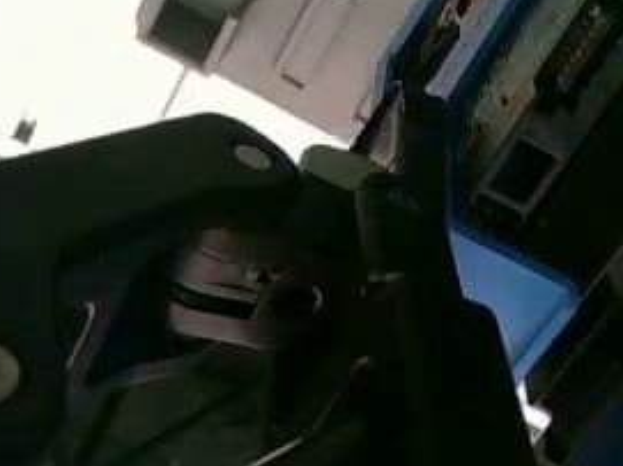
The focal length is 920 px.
Of the surface at [320, 90] and the surface at [12, 205], which has the smaller depth? Answer: surface at [12, 205]
Of the surface at [536, 24] and the surface at [293, 334], which has the smaller depth? Answer: surface at [293, 334]
Of the surface at [603, 402] and the surface at [339, 125], which has the smaller depth? Answer: surface at [603, 402]
Tell me the distance between the camera and the surface at [309, 402]. Report lengths in inches. Digits only. Answer: 4.0
